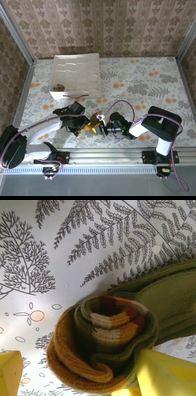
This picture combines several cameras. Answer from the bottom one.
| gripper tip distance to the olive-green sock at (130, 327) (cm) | 3 |
